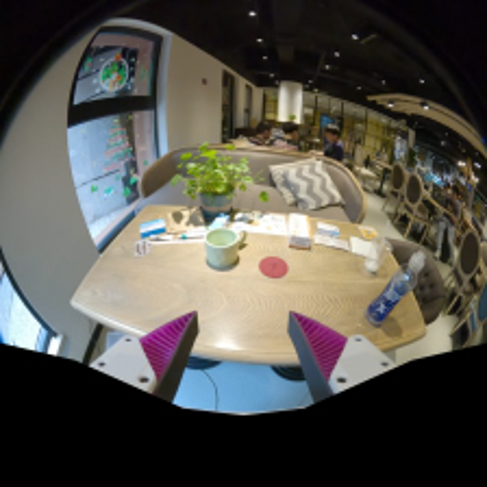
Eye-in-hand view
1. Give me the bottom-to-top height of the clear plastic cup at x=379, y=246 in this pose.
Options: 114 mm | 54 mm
114 mm
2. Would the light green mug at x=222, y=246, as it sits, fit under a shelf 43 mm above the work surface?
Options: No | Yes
No
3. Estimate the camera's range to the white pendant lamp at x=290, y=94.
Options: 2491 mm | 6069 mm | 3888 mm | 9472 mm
3888 mm
